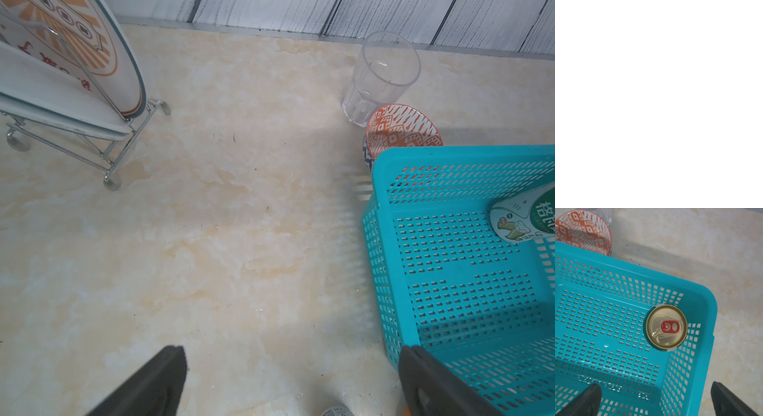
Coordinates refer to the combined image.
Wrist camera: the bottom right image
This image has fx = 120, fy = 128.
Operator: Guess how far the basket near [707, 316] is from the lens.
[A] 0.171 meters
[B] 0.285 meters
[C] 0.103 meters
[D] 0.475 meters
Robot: [A] 0.171 meters
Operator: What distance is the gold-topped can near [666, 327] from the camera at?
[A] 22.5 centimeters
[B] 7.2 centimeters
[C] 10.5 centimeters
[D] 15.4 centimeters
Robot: [D] 15.4 centimeters
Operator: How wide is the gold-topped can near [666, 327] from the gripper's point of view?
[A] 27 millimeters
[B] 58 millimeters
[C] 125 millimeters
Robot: [B] 58 millimeters
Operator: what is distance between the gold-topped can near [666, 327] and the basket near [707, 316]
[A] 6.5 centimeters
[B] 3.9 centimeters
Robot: [A] 6.5 centimeters
